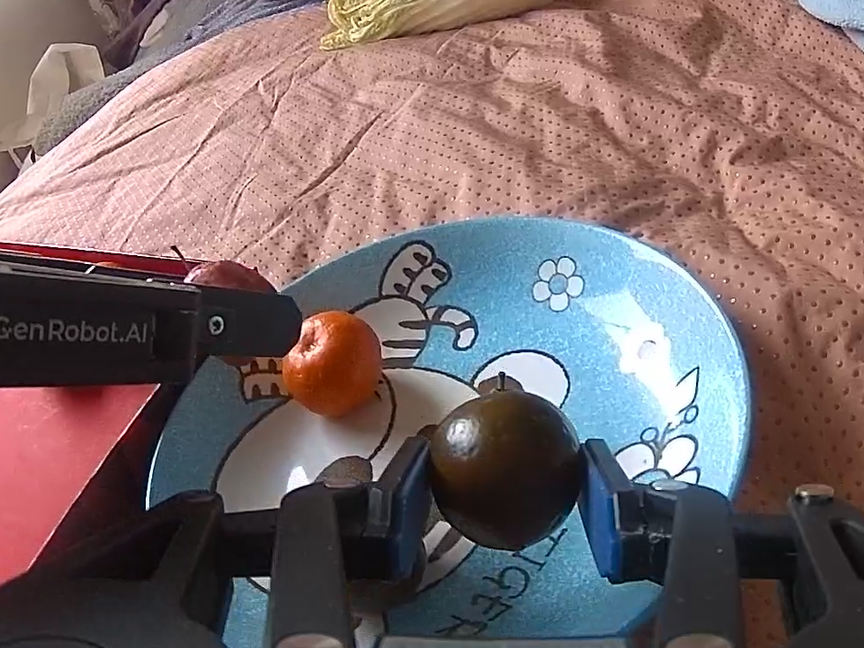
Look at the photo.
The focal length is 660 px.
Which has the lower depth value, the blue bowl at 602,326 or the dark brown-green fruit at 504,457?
dark brown-green fruit
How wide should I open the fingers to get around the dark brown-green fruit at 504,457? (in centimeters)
3.1
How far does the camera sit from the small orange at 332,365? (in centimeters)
23.0
